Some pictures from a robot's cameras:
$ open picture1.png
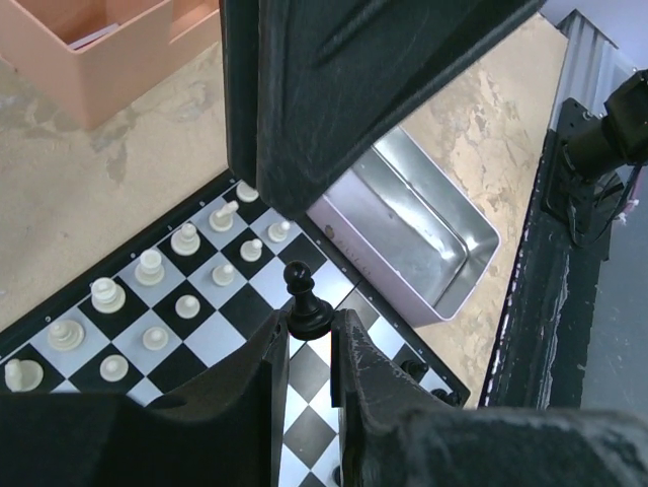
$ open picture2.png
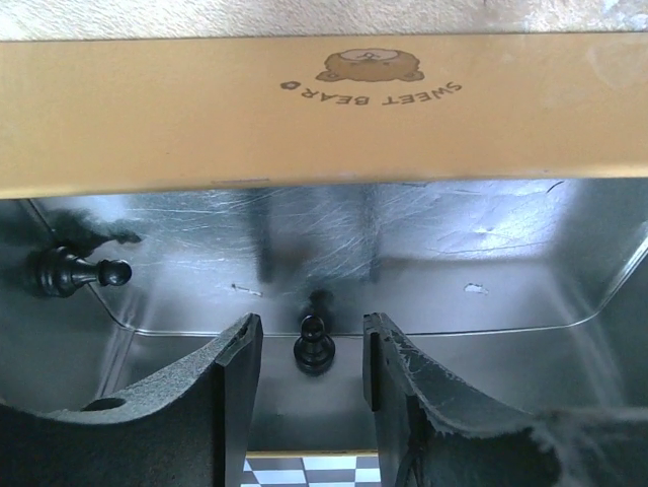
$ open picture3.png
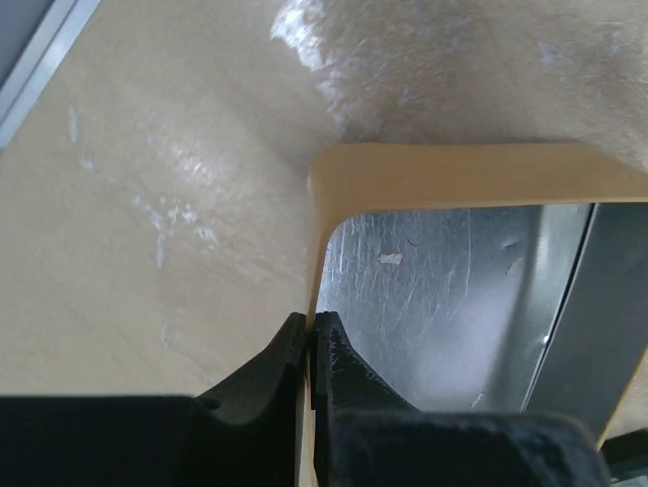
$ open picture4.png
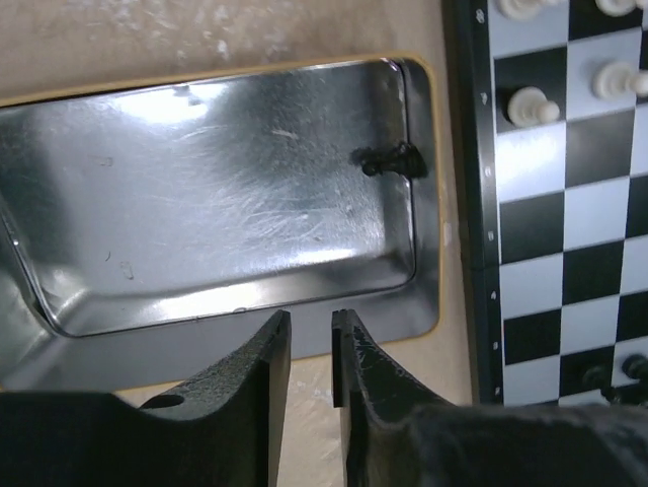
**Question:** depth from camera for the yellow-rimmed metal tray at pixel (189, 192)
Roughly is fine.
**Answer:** approximately 204 mm

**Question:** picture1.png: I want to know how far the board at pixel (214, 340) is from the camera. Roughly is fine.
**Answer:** approximately 309 mm

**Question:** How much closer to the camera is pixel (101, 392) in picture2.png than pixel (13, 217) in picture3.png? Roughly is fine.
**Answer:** 45 mm

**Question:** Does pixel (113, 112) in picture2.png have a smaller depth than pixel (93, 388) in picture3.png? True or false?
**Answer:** true

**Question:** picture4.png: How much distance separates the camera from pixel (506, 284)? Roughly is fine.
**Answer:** approximately 216 mm

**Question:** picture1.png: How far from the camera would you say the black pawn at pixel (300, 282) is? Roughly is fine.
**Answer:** approximately 133 mm

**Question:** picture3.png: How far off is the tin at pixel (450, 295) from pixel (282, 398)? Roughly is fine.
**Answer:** approximately 128 mm

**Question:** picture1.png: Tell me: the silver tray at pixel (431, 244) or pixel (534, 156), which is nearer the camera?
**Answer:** the silver tray at pixel (431, 244)

